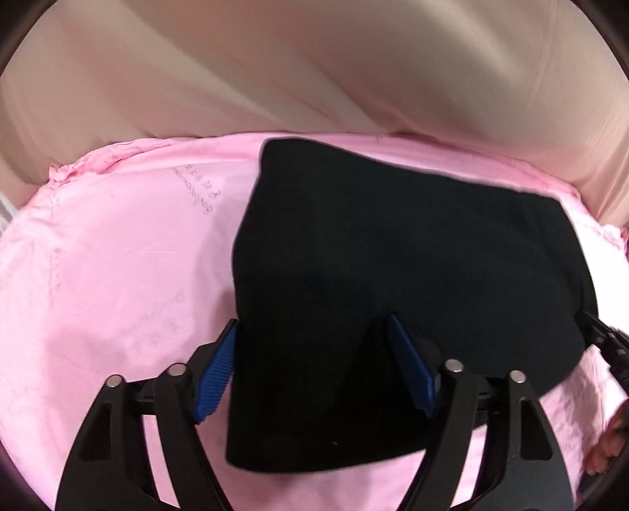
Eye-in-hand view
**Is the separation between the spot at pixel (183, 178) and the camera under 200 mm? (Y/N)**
N

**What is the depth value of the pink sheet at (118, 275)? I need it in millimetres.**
157 mm

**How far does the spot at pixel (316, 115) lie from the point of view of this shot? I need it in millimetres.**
222 mm

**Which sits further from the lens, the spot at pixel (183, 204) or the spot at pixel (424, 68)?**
the spot at pixel (183, 204)

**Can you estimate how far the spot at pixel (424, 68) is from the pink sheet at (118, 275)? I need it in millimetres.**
315 mm

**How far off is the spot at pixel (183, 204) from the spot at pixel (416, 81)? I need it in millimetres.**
250 mm

